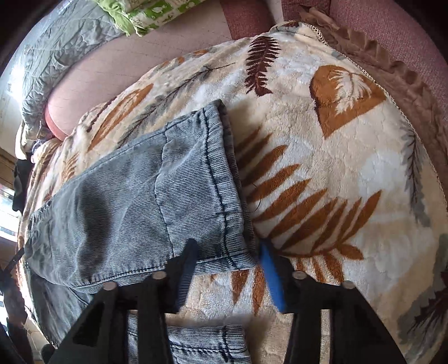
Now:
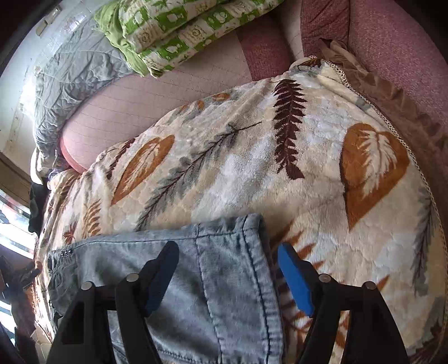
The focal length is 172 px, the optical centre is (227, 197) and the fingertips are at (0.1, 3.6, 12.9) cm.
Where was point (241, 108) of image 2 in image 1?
[217, 55]
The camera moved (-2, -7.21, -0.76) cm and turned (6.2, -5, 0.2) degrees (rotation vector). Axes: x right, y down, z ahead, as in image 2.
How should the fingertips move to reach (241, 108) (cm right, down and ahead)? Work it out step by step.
In image 1: (217, 55)
Lens distortion: too large to triangulate
Depth by eye: about 25.4 cm
Right of the camera: about 2.4 cm
Down from the camera: about -14.6 cm
From the fingertips = (right, down, depth) - fingertips = (2.4, -14.6, 25.4) - (0.1, 3.6, 12.9) = (2.3, -18.2, 12.5) cm
If I closed now, would that point be between the fingertips? no
